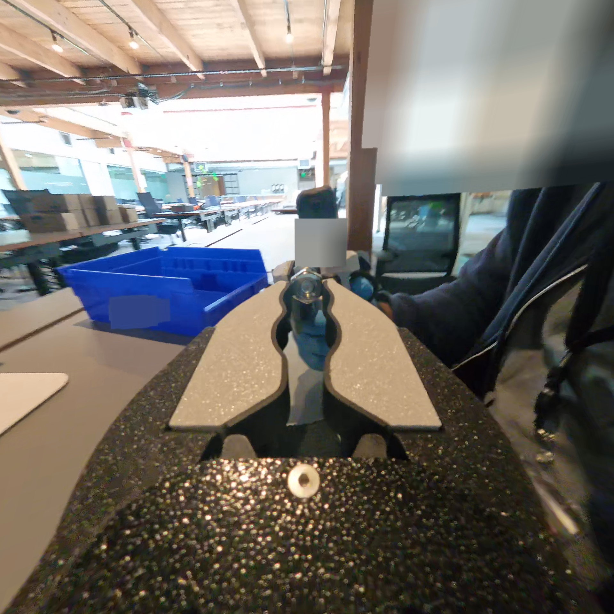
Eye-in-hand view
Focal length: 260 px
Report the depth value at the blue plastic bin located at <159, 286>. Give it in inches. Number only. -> 15.0
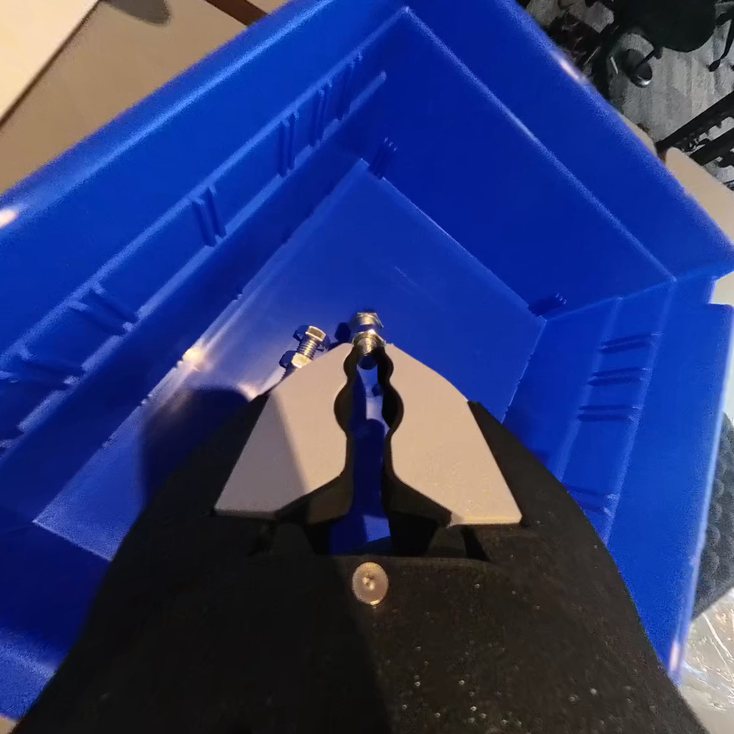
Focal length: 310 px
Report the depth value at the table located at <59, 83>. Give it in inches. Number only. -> 6.3
